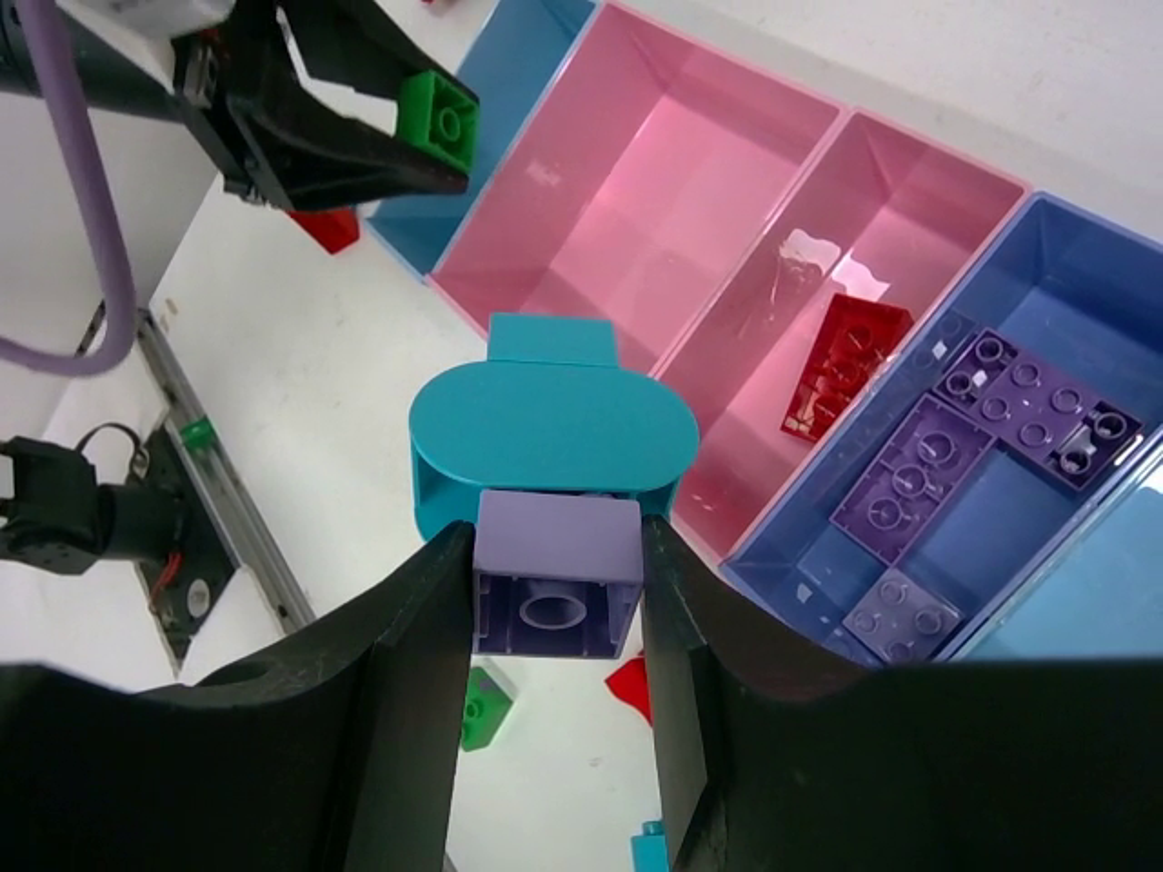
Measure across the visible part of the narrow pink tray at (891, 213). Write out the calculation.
Real size ≈ 16.6 cm
Edges: (700, 450), (944, 148)
Size in the image = √((944 - 700)² + (450 - 148)²) = 388 px
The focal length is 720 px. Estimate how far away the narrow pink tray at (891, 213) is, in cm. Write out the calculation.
Distance = focal length · real size / size in the image = 720 · 16.6 / 388 = 30.8 cm
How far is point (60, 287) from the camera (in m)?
0.733
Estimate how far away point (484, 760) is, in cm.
40.4
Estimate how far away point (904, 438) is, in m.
0.286
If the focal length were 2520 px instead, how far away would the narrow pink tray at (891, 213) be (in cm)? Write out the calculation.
Distance = focal length · real size / size in the image = 2520 · 16.6 / 388 = 107.8 cm
